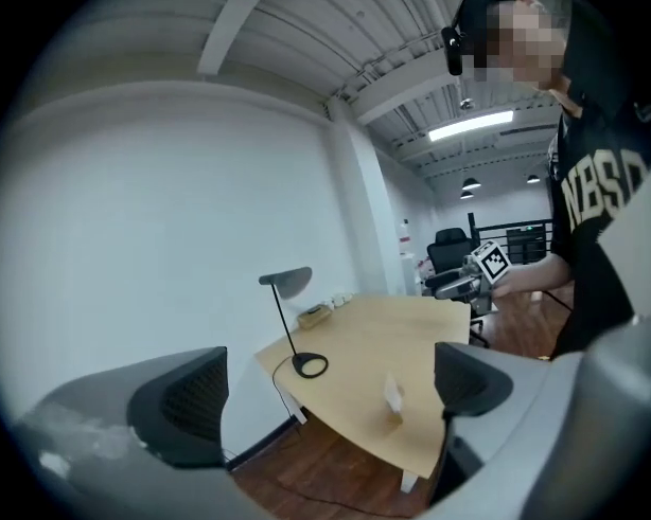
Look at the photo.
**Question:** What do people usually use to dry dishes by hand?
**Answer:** A dish towel

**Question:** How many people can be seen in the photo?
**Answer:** There is one person in the photo.

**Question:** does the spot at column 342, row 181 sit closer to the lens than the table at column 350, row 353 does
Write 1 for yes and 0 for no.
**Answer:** 0

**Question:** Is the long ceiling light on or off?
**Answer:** On

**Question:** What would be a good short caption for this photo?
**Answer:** Gripper view of a wooden desk

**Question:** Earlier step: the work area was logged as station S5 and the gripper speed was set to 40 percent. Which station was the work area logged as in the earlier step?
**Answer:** The work area was logged as station S5.

